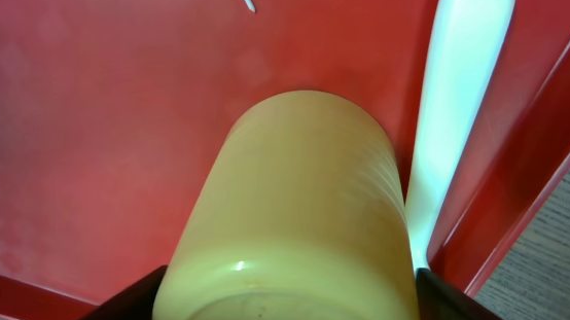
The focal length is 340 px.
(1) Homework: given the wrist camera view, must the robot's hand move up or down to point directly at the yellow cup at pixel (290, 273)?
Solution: up
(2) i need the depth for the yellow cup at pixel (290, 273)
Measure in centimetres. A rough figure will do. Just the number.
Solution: 6
